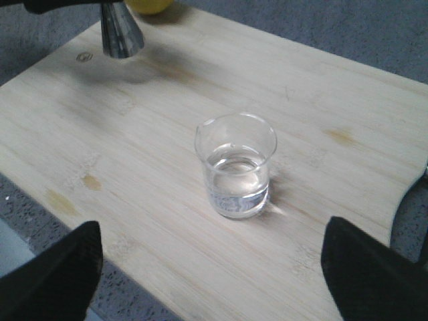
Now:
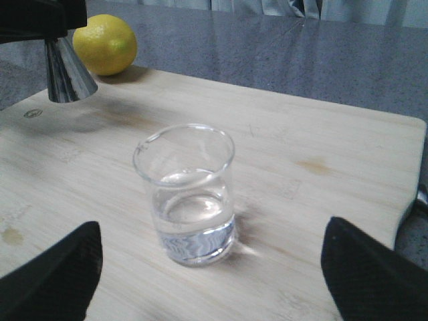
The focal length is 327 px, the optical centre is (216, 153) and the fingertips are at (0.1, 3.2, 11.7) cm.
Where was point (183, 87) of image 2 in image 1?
[223, 35]
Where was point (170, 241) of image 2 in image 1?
[217, 199]
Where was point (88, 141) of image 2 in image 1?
[139, 94]
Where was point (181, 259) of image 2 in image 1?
[225, 213]
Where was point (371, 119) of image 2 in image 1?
[402, 89]
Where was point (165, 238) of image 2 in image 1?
[213, 196]
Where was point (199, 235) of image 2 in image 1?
[240, 198]
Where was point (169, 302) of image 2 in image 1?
[217, 245]
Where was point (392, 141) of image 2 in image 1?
[416, 115]
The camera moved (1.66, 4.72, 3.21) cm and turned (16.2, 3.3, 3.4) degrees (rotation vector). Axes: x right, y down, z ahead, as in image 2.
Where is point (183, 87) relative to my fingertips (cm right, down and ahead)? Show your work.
Same point in image 1: (223, 35)
Lens distortion: small
Corrected for the turn = (223, 35) rotated by (-16.2, -3.3, -3.4) degrees = (200, 132)
Shift in y = 132 - 87 = 45 px
Pixels from centre = 132 - 153 = -21 px
Depth = (focal length × move down - pixels from centre × move ahead) / shift = (327 × 4.72 - (-21) × 3.21) / 45 = (1543.44 - (-67.41)) / 45 = 1610.85 / 45 = 35.8 cm
Right of the camera = (x - centre x) × depth / focal length = (183 - 216) × 35.8 / 327 = -3.6 cm
Down from the camera = (y - centre y) × depth / focal length = (87 - 153) × 35.8 / 327 = -7.2 cm
Offset = (right, down, depth) - fingertips = (-3.6, -7.2, 35.8) - (0.1, 3.2, 11.7) = (-3.7, -10.4, 24.1) cm
Between the fingers? no
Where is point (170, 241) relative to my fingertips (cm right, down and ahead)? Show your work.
Same point in image 1: (217, 199)
Lens distortion: small
Corrected for the turn = (217, 199) rotated by (-16.2, -3.3, -3.4) degrees = (203, 301)
Shift in y = 301 - 241 = 60 px
Pixels from centre = 301 - 153 = 148 px
Depth = (focal length × move down - pixels from centre × move ahead) / shift = (327 × 4.72 - 148 × 3.21) / 60 = (1543.44 - 475.08) / 60 = 1068.36 / 60 = 17.8 cm
Right of the camera = (x - centre x) × depth / focal length = (170 - 216) × 17.8 / 327 = -2.5 cm
Down from the camera = (y - centre y) × depth / focal length = (241 - 153) × 17.8 / 327 = 4.8 cm
Offset = (right, down, depth) - fingertips = (-2.5, 4.8, 17.8) - (0.1, 3.2, 11.7) = (-2.6, 1.6, 6.1) cm
Between the fingers? no
